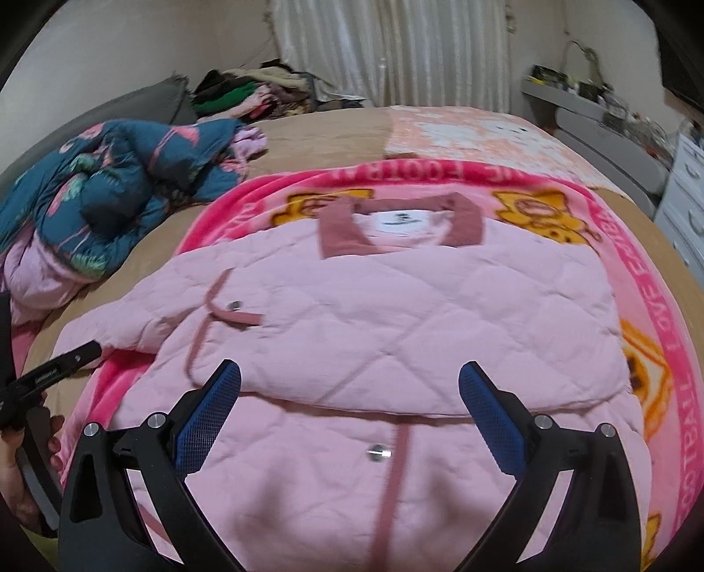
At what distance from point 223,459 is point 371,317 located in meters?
0.176

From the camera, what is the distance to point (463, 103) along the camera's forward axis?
195.7 centimetres

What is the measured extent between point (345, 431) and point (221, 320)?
0.163 meters

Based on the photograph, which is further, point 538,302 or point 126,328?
point 126,328

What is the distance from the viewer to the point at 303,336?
22.0 centimetres

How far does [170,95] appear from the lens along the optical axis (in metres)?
1.185

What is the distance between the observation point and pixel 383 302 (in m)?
0.234

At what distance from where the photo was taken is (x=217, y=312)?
0.252 m

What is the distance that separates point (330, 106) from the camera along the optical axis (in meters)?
1.919

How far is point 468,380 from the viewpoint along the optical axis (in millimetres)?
99

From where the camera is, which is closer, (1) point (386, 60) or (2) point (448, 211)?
(2) point (448, 211)

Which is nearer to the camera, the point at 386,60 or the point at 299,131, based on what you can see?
the point at 299,131

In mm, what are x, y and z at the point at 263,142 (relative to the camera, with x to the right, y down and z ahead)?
(-316, -537, 851)

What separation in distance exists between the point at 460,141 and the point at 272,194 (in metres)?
0.612

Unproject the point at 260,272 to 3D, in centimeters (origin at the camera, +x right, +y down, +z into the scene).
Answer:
(-10.7, -2.0, 31.0)

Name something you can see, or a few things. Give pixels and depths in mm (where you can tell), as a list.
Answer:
- bright pink blanket [651, 282]
- snap [233, 308]: 255 mm
- pale pink quilted jacket [396, 317]: 222 mm

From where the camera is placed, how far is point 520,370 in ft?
0.575

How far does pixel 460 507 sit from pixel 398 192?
482mm
